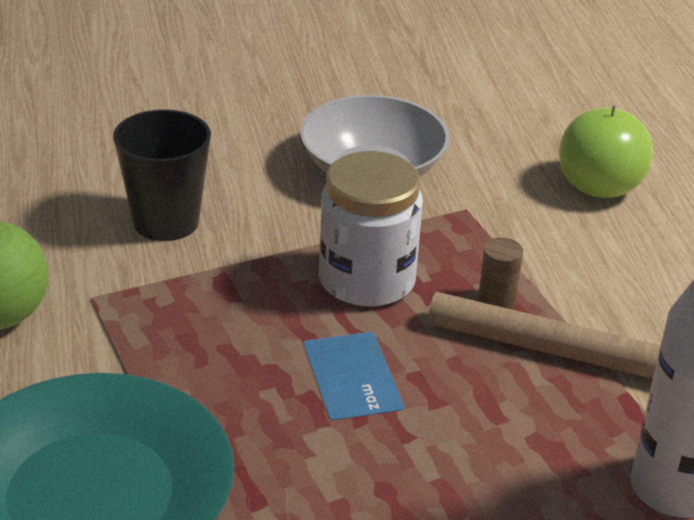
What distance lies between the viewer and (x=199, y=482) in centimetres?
89.9

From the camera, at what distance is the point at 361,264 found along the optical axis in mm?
1038

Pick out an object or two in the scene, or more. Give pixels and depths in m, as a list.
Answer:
- jar (370, 228): 1.017 m
- cup (163, 181): 1.084 m

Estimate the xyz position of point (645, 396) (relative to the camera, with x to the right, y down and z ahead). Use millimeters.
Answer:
(215, 98, 1003)

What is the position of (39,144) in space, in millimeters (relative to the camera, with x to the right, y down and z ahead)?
(-273, -103, 1237)

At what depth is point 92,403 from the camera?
95.3 centimetres

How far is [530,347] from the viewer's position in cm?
102.6

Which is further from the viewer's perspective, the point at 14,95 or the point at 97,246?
the point at 14,95

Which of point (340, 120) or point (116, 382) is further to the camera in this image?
point (340, 120)

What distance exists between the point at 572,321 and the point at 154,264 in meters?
0.330

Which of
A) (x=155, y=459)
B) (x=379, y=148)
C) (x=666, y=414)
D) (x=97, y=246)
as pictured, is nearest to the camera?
(x=666, y=414)

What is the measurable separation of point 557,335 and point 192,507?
0.302 m

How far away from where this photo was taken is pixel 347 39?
141.5 cm

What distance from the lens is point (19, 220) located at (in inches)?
45.05

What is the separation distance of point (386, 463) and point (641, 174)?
1.264 ft

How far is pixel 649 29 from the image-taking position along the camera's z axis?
4.787ft

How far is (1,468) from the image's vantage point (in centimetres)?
90.9

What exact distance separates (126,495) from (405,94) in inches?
22.38
